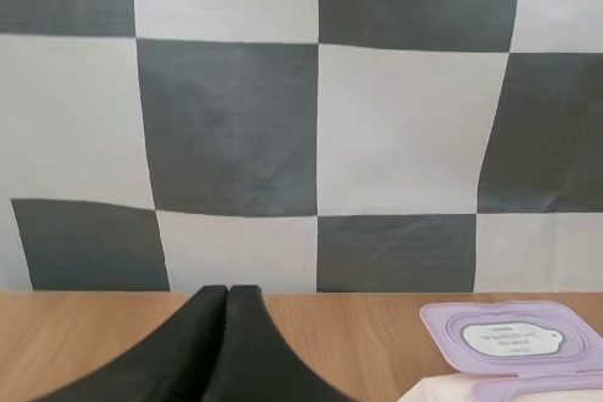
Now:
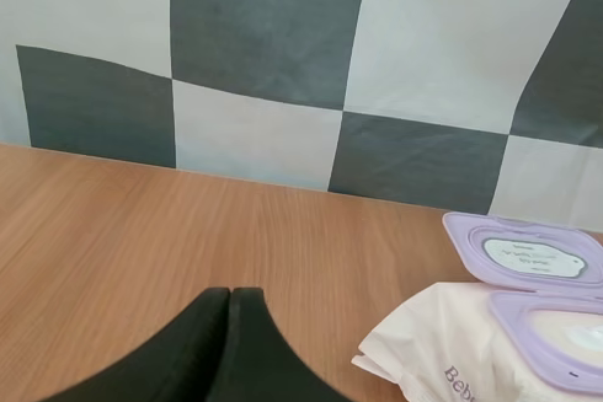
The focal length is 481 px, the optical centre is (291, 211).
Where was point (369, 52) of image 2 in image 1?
[333, 160]
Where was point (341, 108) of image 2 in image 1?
[315, 214]
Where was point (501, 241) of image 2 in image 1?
[479, 326]
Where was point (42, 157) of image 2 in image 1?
[42, 299]
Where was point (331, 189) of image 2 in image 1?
[319, 290]
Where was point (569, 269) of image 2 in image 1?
[548, 345]
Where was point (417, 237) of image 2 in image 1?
[408, 326]
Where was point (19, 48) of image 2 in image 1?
[13, 201]
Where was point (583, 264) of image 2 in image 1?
[562, 337]
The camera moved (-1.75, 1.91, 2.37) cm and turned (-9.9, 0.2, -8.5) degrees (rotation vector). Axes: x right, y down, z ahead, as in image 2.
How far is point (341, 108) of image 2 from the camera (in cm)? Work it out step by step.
In image 1: (315, 214)
Lens distortion: small
Without the rotation = (315, 214) rotated by (9.9, -0.2, 8.5) degrees = (319, 134)
Disparity in y = 134 - 108 = 26 px
Pixels from centre = 134 - 211 = -77 px
Depth = (focal length × move down - pixels from centre × move ahead) / disparity = (481 × 1.91 - (-77) × 2.37) / 26 = (918.71 - (-182.49)) / 26 = 1101.2 / 26 = 42.4 cm
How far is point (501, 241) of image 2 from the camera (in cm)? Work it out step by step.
In image 1: (479, 326)
Lens distortion: small
Without the rotation = (479, 326) rotated by (9.9, -0.2, 8.5) degrees = (459, 266)
Disparity in x = 459 - 501 = -42 px
Pixels from centre = 459 - 291 = 168 px
Depth = (focal length × move right - pixels from centre × move ahead) / disparity = (481 × (-1.75) - 168 × 2.37) / (-42) = (-841.75 - 398.16) / (-42) = -1239.91 / (-42) = 29.5 cm
